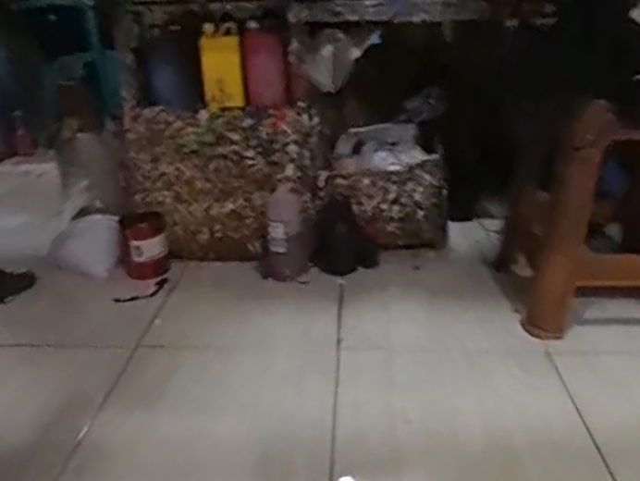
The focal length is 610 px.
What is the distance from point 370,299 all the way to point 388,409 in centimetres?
38.1

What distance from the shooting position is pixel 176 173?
1546mm

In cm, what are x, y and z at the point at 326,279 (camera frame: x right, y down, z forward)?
(1.6, 9.2, 143.2)

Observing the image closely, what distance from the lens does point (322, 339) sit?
3.962 ft

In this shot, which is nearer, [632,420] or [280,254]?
[632,420]

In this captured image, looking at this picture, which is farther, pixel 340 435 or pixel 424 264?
pixel 424 264

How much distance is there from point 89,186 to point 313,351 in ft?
3.029

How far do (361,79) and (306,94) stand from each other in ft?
1.998

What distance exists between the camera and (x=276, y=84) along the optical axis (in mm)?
1416

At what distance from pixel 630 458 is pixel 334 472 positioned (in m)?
0.445

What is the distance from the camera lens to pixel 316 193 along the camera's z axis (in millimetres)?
1538

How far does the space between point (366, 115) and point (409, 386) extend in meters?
1.232

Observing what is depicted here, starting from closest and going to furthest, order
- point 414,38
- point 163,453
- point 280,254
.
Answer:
point 163,453 < point 280,254 < point 414,38

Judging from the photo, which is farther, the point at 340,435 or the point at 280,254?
the point at 280,254

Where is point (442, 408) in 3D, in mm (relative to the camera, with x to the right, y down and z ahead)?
(200, 274, 993)

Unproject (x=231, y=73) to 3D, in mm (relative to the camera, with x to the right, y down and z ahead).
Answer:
(-208, -393, 1434)

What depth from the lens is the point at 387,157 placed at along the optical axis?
1.646 m

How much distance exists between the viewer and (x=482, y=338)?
3.905 feet

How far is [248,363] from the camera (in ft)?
3.673

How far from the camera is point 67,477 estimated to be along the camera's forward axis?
0.907 m

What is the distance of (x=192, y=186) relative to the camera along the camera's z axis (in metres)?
1.526

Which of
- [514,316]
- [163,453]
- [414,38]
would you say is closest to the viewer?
[163,453]

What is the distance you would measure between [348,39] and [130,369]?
0.838m
